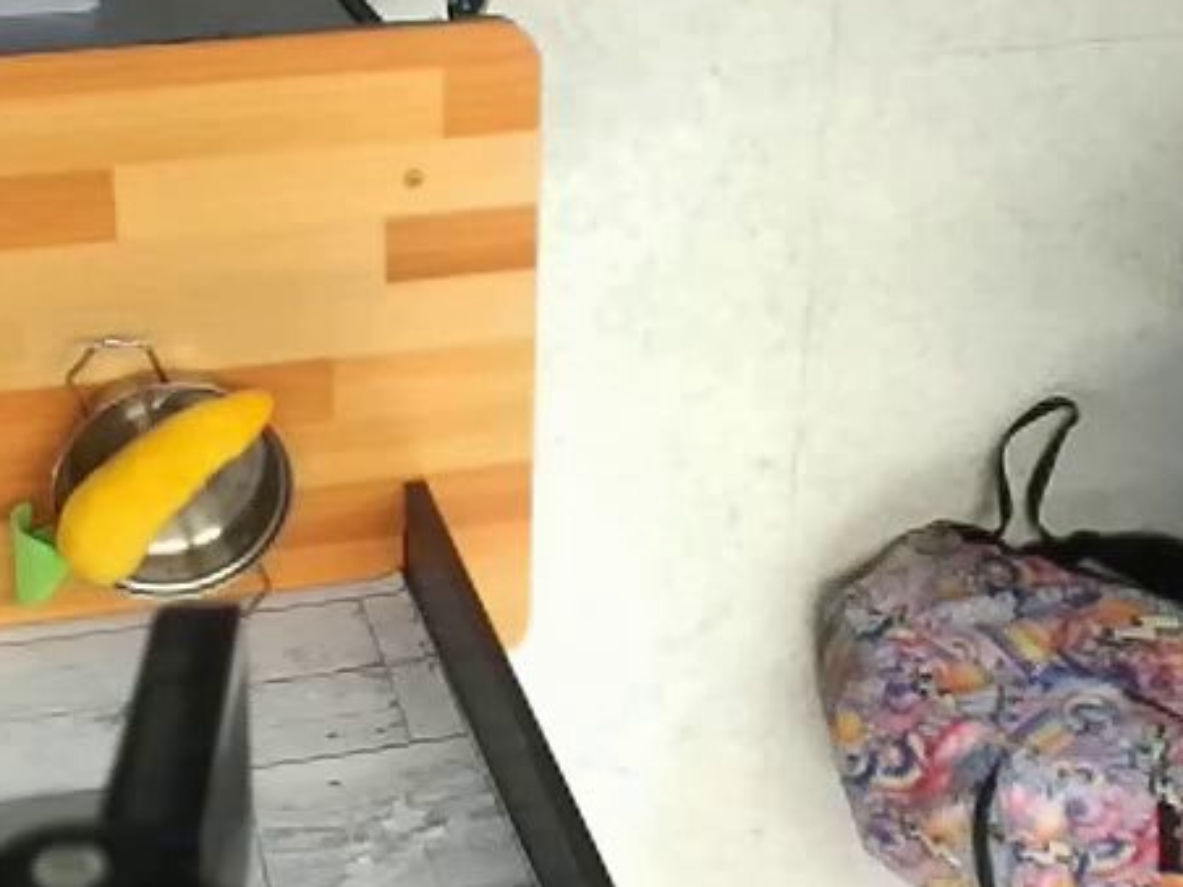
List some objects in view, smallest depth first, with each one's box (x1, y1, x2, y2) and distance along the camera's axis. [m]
yellow banana: [55, 392, 272, 586], 0.746 m
metal pot: [50, 338, 296, 599], 0.780 m

